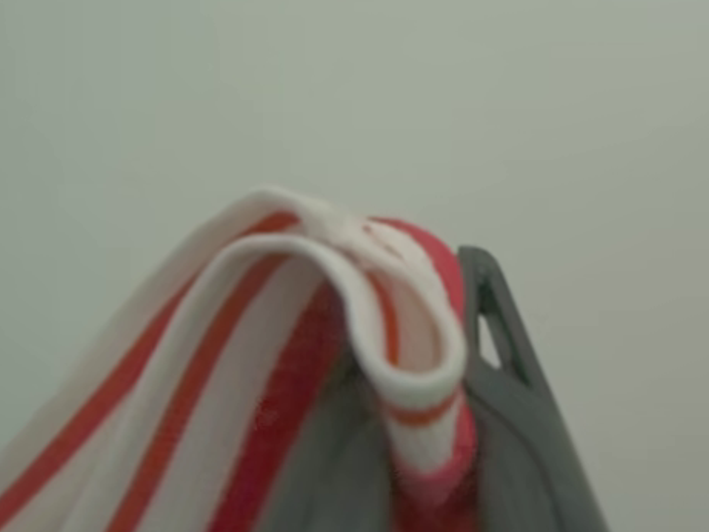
Please report the distance between the lens and the point at (x=611, y=146).
0.568 m
how far the point at (x=632, y=368) from the point at (x=43, y=119)
0.497 m
Using depth, how far is the point at (x=25, y=314) from the point at (x=611, y=146)?
0.468 m
